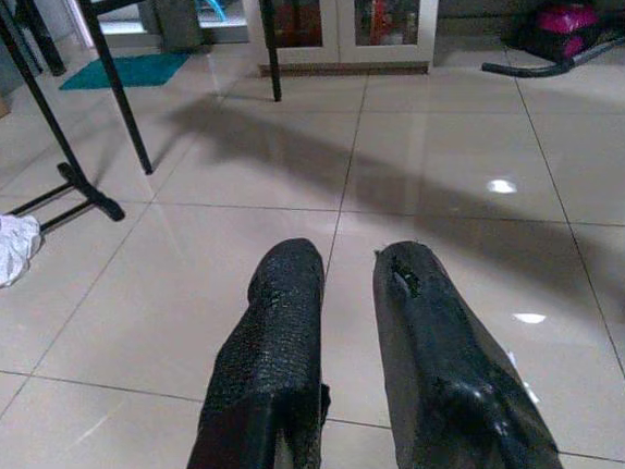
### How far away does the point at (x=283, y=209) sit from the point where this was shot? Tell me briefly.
About 1121 millimetres.

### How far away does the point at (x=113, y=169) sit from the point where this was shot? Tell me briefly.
About 1294 millimetres.

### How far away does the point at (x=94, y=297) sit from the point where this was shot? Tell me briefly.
About 956 millimetres.

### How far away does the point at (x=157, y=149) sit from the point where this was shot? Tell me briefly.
About 1355 millimetres.

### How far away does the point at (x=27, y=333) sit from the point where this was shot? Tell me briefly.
About 901 millimetres.

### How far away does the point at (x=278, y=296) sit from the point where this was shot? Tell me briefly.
About 71 millimetres.

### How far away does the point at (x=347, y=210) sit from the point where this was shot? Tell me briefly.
About 1102 millimetres from the camera.

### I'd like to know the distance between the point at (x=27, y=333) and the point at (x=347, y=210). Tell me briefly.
Best guess: 752 millimetres.

